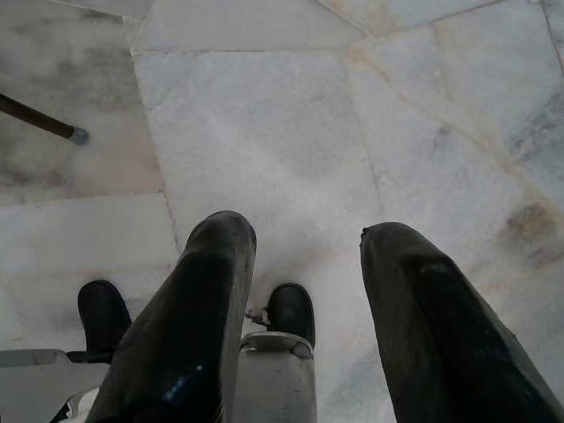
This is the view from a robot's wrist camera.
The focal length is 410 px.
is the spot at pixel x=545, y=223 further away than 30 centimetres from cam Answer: yep
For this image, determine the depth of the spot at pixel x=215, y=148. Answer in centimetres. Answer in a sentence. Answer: From the lens, the spot at pixel x=215, y=148 is about 64.6 centimetres away.
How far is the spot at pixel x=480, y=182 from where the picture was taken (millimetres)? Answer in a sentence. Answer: The spot at pixel x=480, y=182 lies at roughly 641 millimetres from the camera.
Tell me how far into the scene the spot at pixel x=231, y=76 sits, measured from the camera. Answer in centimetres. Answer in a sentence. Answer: From where the picture was taken, the spot at pixel x=231, y=76 is about 64.4 centimetres away.
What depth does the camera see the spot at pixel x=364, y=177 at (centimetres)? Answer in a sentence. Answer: The spot at pixel x=364, y=177 is at a depth of 64.2 centimetres.
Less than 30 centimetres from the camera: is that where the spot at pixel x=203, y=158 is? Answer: nope
